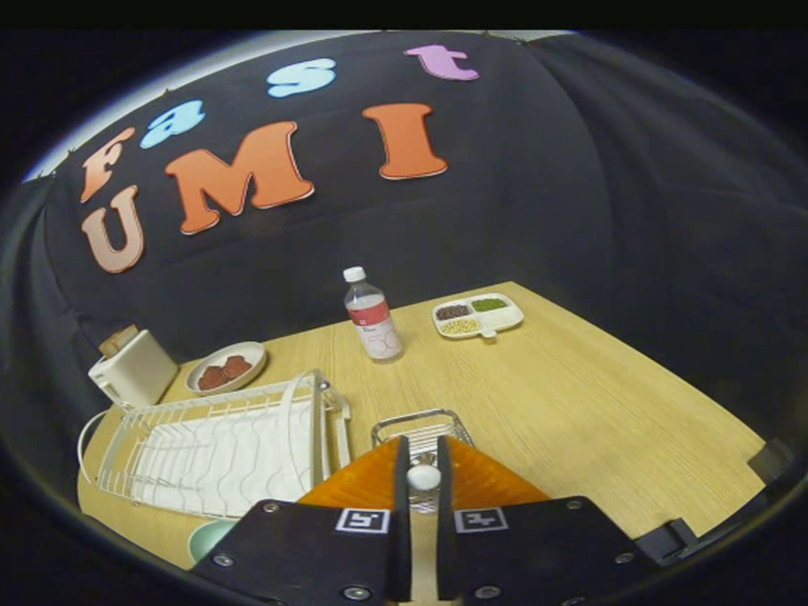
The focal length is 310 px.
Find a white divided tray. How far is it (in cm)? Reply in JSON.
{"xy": [501, 318], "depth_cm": 54.6}
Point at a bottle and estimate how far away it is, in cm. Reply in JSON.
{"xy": [364, 301], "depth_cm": 45.2}
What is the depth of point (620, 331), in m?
0.714
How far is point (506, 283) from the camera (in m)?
0.747
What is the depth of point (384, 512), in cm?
7.4
